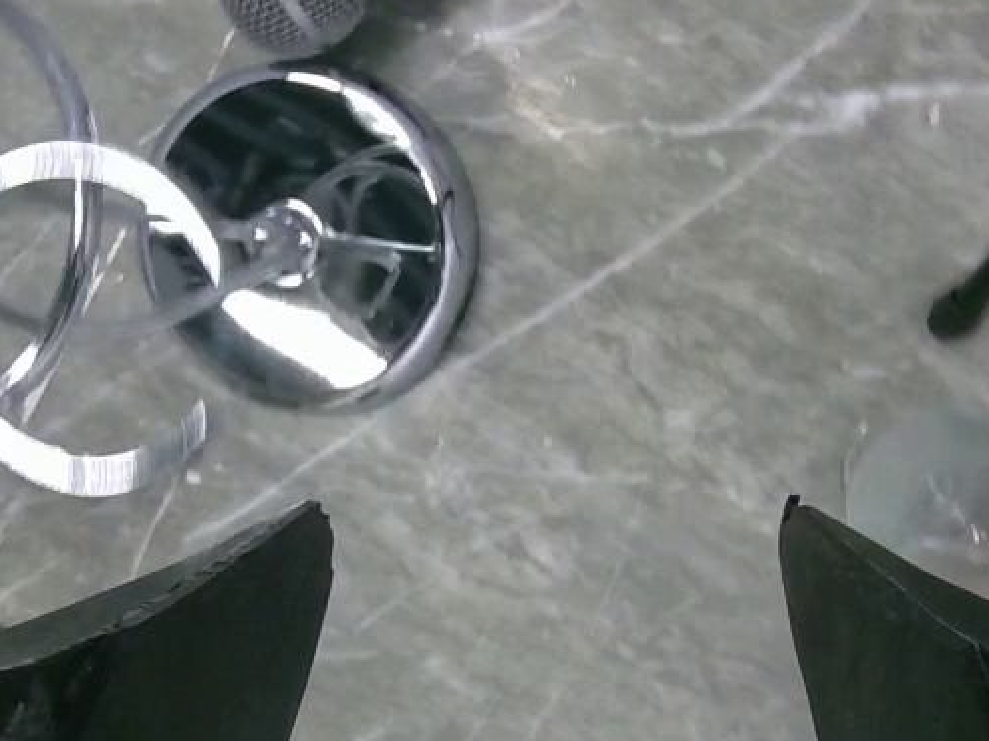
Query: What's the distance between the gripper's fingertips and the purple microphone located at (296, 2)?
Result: ~0.245 m
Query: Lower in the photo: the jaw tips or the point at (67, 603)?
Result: the point at (67, 603)
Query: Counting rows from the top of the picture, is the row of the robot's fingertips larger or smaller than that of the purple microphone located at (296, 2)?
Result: larger
